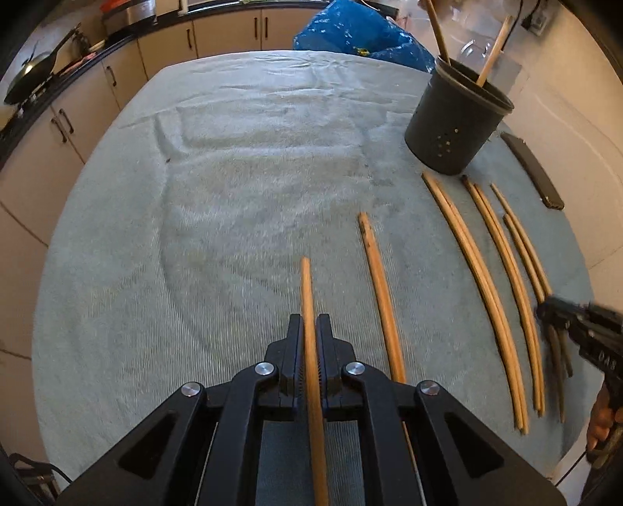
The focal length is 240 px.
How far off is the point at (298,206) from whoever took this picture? approximately 6 inches
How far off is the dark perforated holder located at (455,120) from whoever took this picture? approximately 6 inches
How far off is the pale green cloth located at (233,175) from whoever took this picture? approximately 7 inches
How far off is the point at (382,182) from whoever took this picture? approximately 7 inches
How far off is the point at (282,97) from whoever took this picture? approximately 9 inches
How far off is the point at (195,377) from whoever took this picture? approximately 4 inches
